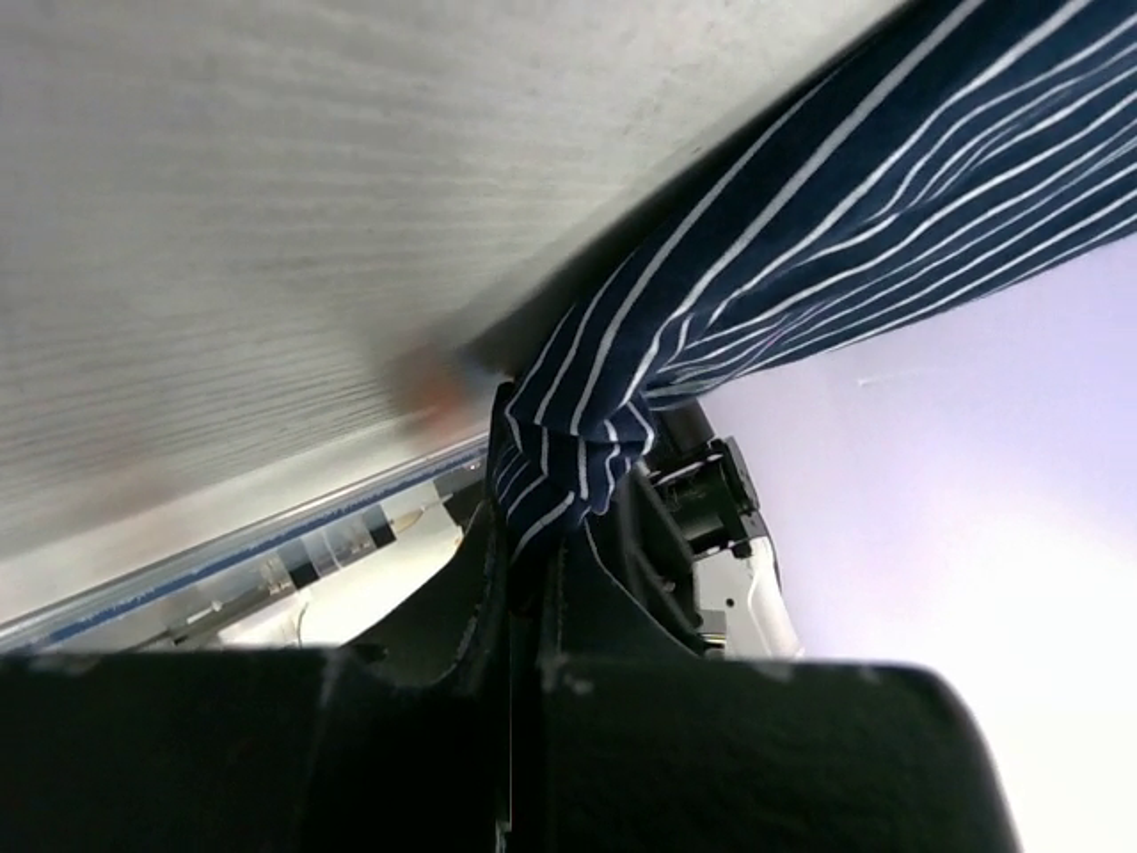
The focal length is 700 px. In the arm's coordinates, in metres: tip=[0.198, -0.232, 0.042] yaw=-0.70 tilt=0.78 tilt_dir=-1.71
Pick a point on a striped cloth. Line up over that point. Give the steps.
Striped cloth: at (956, 160)
Where the gripper would land: (470, 374)
Error right in the picture ≈ 0.075 m
Error up in the picture ≈ 0.059 m
Picture right, in the arm's axes = (cos(yaw), sin(yaw)) = (cos(-0.70), sin(-0.70)) = (0.765, -0.644)
Picture up, in the arm's axes = (-sin(yaw), cos(yaw)) = (0.644, 0.765)
Move = error right × picture right + error up × picture up = 0.075 × (0.765, -0.644) + 0.059 × (0.644, 0.765) = (0.095, -0.003) m
New position = tip + move = (0.198, -0.232) + (0.095, -0.003) = (0.293, -0.235) m
Distance to move = √(0.095² + (-0.003)²) = 0.095 m
Lined up before the move (within 0.02 m)? 0.095 ≥ 0.02, so no
